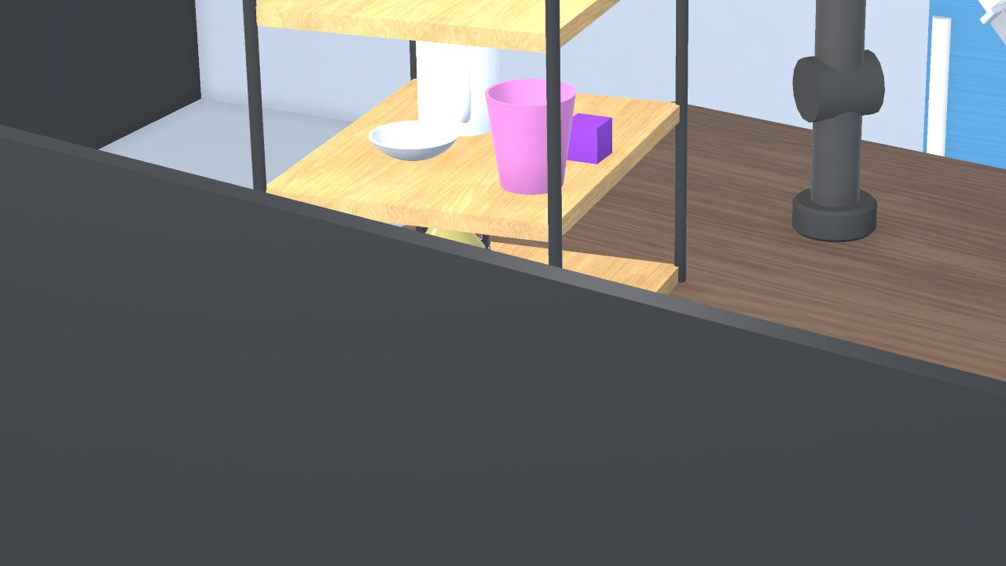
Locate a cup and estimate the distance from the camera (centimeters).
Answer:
(526, 132), 234.0 centimeters

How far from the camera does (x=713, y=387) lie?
63.53 inches

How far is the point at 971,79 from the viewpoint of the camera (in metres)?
3.744

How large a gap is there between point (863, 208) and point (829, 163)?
62mm

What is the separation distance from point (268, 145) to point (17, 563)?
3729 millimetres

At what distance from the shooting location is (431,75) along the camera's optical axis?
251.8 centimetres

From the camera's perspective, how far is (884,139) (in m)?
5.331

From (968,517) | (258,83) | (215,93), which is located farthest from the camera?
(215,93)

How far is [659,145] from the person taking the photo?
3090 millimetres

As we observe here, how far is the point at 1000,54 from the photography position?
3710 mm

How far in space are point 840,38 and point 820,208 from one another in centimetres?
18.9

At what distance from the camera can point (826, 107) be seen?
8.944 feet

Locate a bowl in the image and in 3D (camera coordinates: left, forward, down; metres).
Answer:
(413, 139), at (0.087, 2.508, -0.139)

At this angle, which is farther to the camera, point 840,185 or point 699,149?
point 699,149

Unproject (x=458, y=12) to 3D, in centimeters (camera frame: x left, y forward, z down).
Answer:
(4.0, 230.1, -24.1)

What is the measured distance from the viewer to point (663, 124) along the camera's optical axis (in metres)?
2.567

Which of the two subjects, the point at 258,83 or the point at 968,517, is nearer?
the point at 968,517

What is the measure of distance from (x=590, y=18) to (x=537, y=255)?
448mm

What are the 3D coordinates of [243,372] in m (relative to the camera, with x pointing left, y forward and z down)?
(0.189, 1.875, 0.065)
